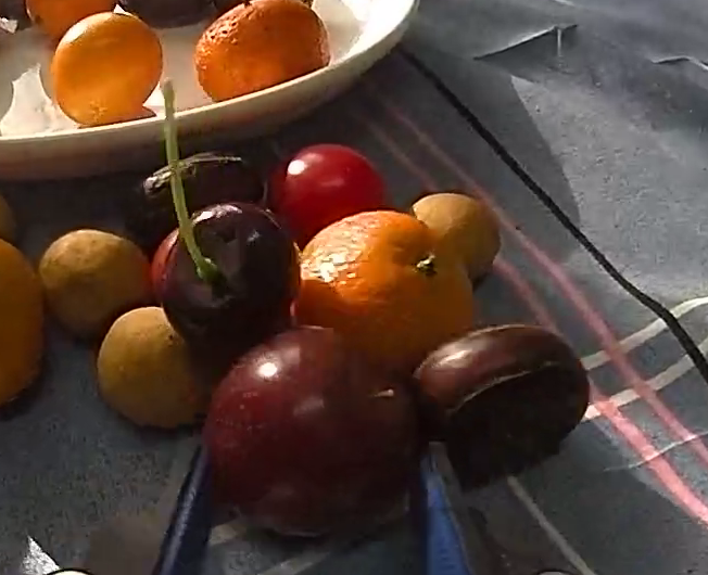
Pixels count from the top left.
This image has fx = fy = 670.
### Less than 70 mm from the camera: is that where the spot at [266, 237] is? Yes or no?
no

### I need to know which of the spot at [520, 311] and the dark red plum at [312, 429] is farther from the camera. Answer in a sentence.
Seen from the camera, of the spot at [520, 311] and the dark red plum at [312, 429] the further one is the spot at [520, 311].

### Identify whichever of the spot at [217, 24] and the spot at [389, 76] lies farther from the camera. Answer in a sentence.
Of the spot at [217, 24] and the spot at [389, 76], the more remote from the camera is the spot at [389, 76].

### As seen in the photo, which lies farther from the camera: the spot at [184, 4] or the spot at [687, 442]? Answer in a sentence.
Of the spot at [184, 4] and the spot at [687, 442], the one sitting further away is the spot at [184, 4].

